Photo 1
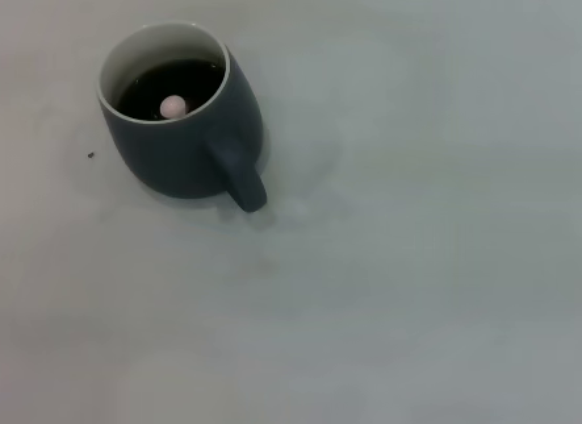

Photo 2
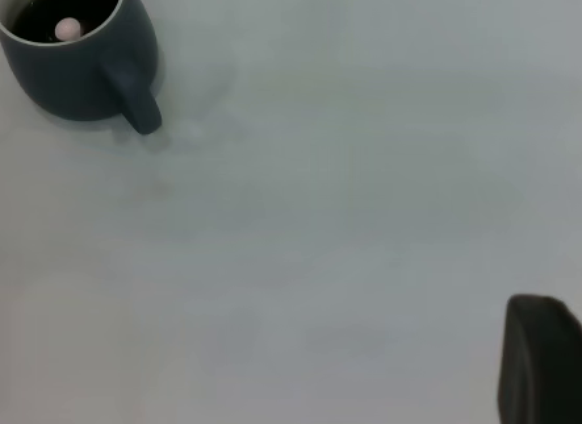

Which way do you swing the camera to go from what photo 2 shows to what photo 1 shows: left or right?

Left

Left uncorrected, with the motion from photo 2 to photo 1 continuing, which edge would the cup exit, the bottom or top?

Bottom

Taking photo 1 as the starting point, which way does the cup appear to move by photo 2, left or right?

Left

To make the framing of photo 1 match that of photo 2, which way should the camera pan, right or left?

Right

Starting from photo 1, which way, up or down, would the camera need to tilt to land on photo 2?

Down

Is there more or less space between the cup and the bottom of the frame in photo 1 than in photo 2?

Less

